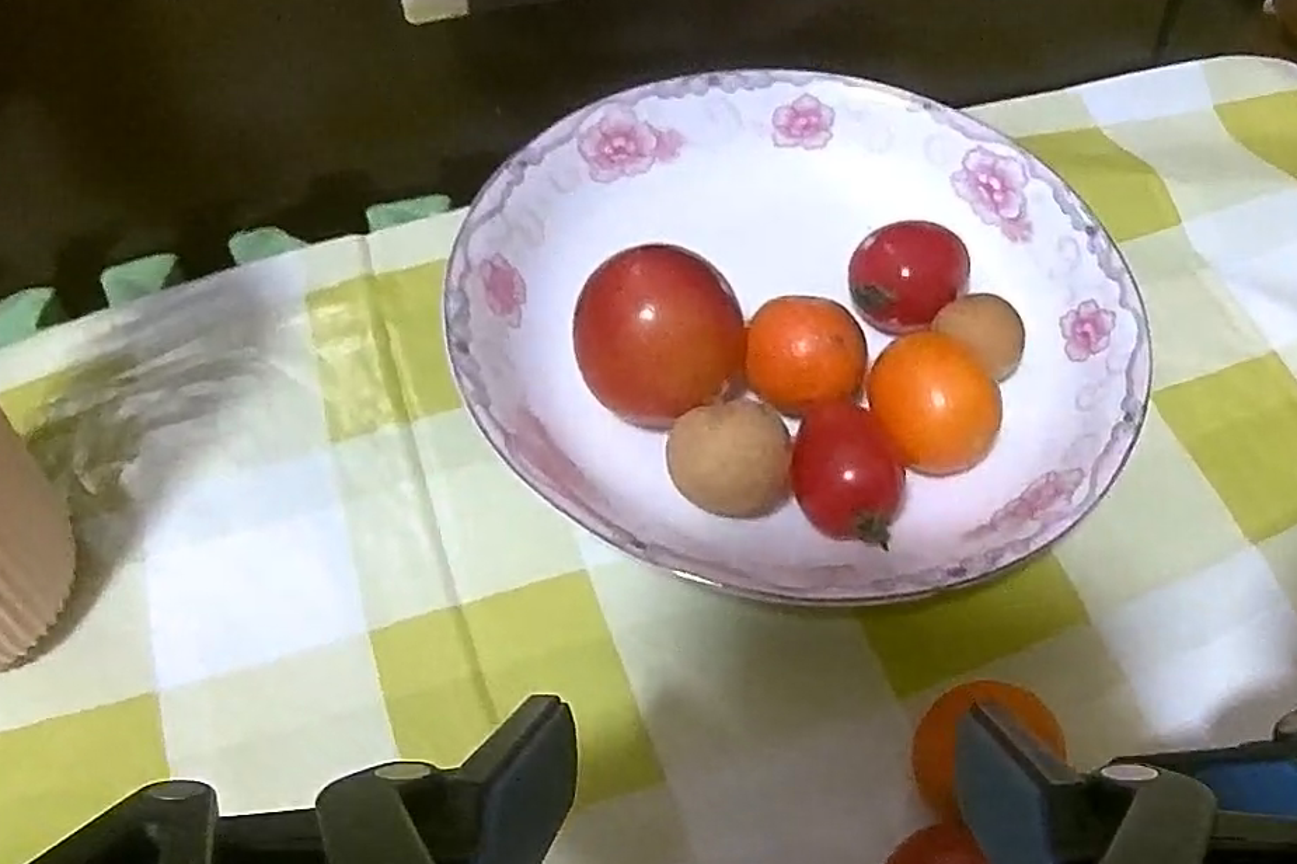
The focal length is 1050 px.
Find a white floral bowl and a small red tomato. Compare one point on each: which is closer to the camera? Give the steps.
White floral bowl: at (756, 169), depth ≈ 32.2 cm
Small red tomato: at (849, 478), depth ≈ 24.0 cm
Comparison: 24.0 < 32.2
Closer to the camera: small red tomato
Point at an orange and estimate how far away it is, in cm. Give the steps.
Pixel: (934, 403)
Edge pixels: (897, 340), (974, 464)
Apparent size = √((974 − 897)² + (464 − 340)²) = 146 px
Physical size ≈ 3.6 cm
Depth = focal length × physical size / apparent size = 1050 × 3.6 / 146 = 25.9 cm
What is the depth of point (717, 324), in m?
0.247
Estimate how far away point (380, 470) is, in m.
0.263
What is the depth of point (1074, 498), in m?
0.240
